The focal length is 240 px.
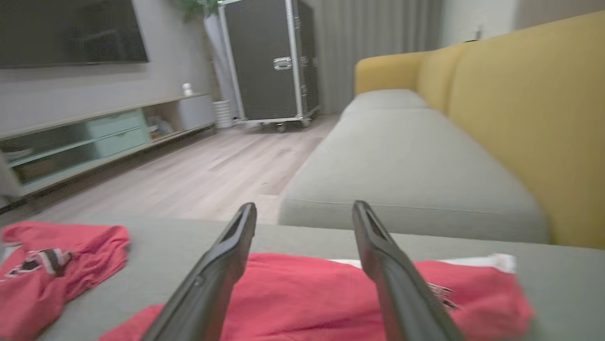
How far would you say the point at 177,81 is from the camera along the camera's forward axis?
9.369 ft

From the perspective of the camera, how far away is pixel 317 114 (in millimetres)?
3487

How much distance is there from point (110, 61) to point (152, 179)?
119.3cm

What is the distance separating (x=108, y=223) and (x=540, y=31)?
1129mm

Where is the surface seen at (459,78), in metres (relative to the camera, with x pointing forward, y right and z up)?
(1.160, 0.747, 0.433)

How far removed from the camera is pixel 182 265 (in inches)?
12.43

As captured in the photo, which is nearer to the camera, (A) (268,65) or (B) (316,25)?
(A) (268,65)

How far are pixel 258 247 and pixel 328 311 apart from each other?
6.82 inches

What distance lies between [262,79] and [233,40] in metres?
0.45

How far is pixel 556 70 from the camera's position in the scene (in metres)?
0.49

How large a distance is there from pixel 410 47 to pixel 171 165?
9.688ft

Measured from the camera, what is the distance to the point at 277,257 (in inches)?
10.09

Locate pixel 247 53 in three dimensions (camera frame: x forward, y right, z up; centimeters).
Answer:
(246.0, -54.0, 115.1)

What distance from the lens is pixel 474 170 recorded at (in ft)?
1.87

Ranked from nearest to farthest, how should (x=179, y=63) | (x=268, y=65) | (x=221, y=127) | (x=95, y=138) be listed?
1. (x=95, y=138)
2. (x=268, y=65)
3. (x=179, y=63)
4. (x=221, y=127)

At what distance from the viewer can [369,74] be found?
2469 millimetres

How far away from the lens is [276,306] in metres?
0.19

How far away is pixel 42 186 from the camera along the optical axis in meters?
1.45

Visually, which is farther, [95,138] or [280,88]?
[280,88]

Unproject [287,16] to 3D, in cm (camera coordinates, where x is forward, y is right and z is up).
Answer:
(224.5, -13.7, 137.7)

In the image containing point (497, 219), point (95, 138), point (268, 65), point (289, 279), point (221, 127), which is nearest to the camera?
point (289, 279)

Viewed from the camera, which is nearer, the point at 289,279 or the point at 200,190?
the point at 289,279

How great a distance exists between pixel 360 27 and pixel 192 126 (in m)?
2.33
